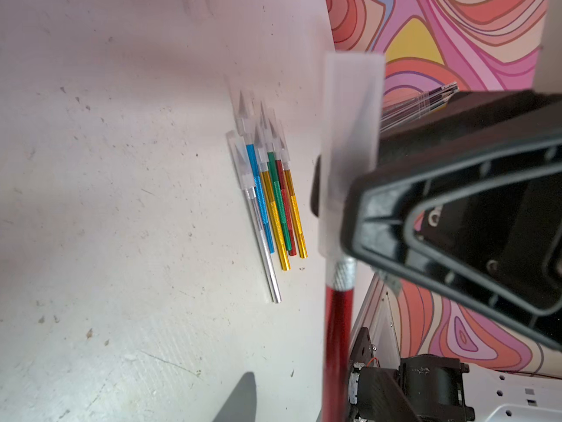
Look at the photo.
**Do we move right or left to line up with the translucent whitish protective cap near (x=233, y=139)?**
left

